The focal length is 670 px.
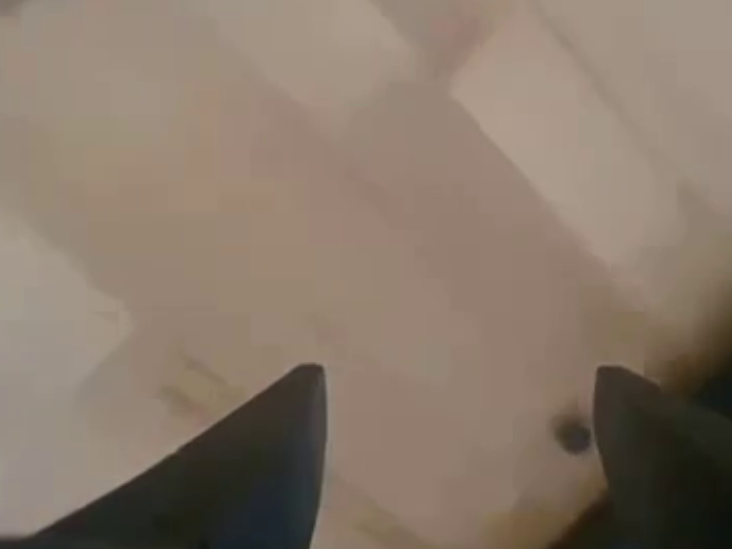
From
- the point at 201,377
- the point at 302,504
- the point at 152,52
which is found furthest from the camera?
the point at 201,377

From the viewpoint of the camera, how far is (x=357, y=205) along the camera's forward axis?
24.9 cm

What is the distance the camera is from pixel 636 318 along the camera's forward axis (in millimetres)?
275

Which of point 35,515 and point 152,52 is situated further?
point 35,515

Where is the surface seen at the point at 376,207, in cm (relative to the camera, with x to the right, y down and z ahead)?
(0.4, -2.5, 25.0)

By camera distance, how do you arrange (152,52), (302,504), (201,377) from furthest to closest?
(201,377)
(152,52)
(302,504)

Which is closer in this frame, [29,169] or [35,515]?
[29,169]

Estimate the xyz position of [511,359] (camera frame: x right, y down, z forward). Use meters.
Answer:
(0.060, 0.035, 0.272)

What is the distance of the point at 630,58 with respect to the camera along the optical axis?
249 millimetres

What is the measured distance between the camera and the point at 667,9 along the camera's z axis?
0.809ft

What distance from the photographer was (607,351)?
0.28 meters

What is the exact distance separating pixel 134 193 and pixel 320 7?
9.1 cm

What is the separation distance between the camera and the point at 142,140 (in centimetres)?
23.5

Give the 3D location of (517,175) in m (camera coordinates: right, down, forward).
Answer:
(0.058, -0.038, 0.254)

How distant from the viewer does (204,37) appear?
0.23 metres

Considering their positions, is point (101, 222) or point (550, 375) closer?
point (101, 222)

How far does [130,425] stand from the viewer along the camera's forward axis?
0.26 metres

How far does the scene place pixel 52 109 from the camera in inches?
9.01

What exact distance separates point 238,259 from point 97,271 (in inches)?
1.91

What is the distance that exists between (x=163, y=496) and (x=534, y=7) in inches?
8.88

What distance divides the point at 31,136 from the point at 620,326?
0.23 metres

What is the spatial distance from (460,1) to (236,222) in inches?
4.39

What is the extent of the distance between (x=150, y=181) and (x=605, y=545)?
0.781 feet
